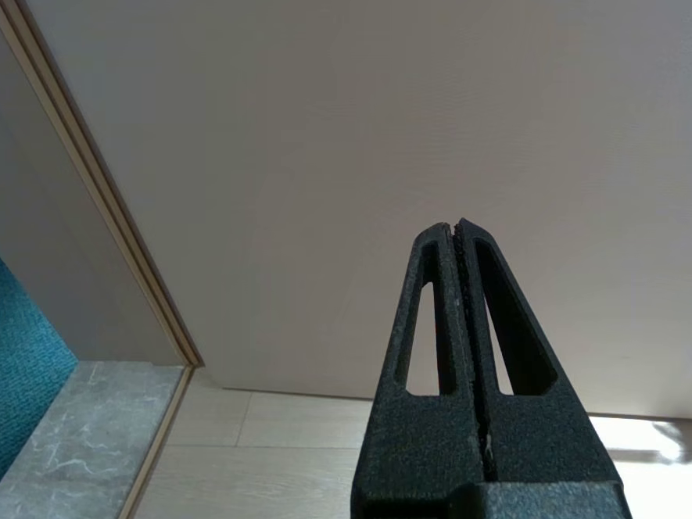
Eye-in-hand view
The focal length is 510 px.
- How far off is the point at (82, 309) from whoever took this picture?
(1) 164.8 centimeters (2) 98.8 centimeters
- (2) 98.8 centimeters
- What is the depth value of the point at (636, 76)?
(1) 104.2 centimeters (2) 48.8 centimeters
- (2) 48.8 centimeters
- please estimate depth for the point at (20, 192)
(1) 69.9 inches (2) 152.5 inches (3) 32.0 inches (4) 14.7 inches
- (3) 32.0 inches
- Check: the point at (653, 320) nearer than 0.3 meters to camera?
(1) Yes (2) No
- (2) No
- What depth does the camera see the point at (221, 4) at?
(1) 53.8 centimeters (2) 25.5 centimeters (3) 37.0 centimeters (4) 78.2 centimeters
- (1) 53.8 centimeters
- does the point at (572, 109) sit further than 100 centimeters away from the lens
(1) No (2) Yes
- (1) No
